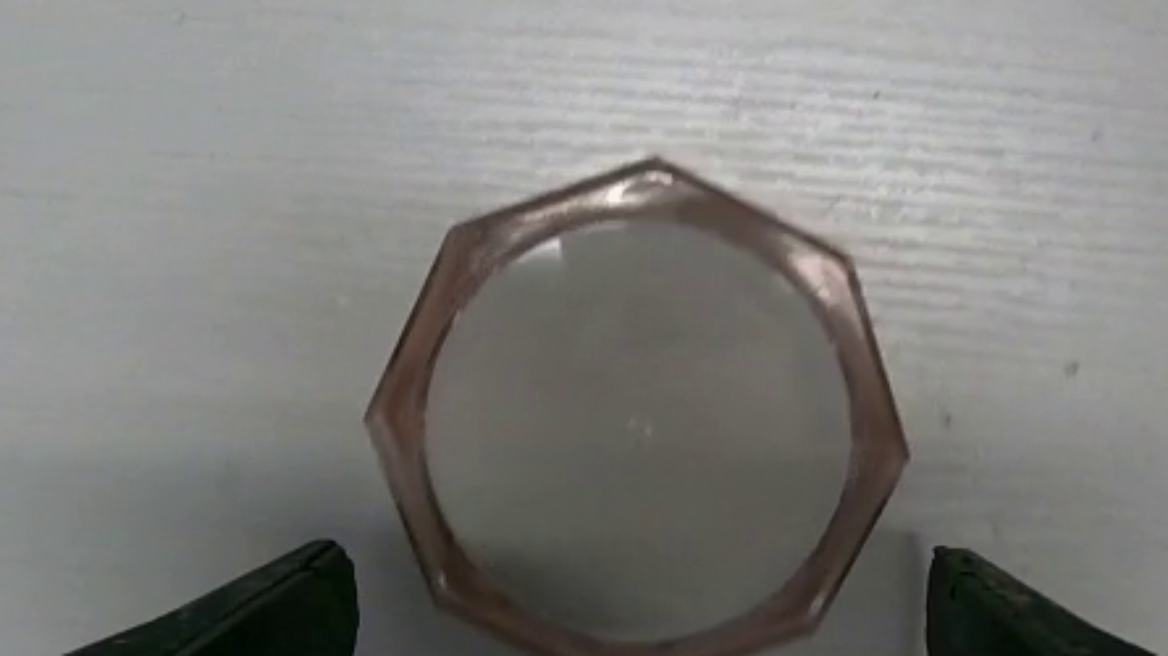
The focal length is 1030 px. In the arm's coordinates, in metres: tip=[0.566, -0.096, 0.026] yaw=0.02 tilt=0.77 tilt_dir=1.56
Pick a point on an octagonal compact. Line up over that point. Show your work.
Octagonal compact: at (631, 418)
Spot straight below the gripper: (636, 562)
Offset right in the picture ≈ -0.001 m
Offset up in the picture ≈ 0.022 m
Picture right, in the arm's axes = (cos(yaw), sin(yaw)) = (cos(0.02), sin(0.02)) = (1.000, 0.020)
Picture up, in the arm's axes = (-sin(yaw), cos(yaw)) = (-0.020, 1.000)
Move = offset right × picture right + offset up × picture up = -0.001 × (1.000, 0.020) + 0.022 × (-0.020, 1.000) = (-0.001, 0.022) m
Target = tip + move = (0.566, -0.096) + (-0.001, 0.022) = (0.565, -0.074) m
Length of the move = √((-0.001)² + 0.022²) = 0.022 m
Lined up before the move (within 0.02 m)? 0.022 ≥ 0.02, so no
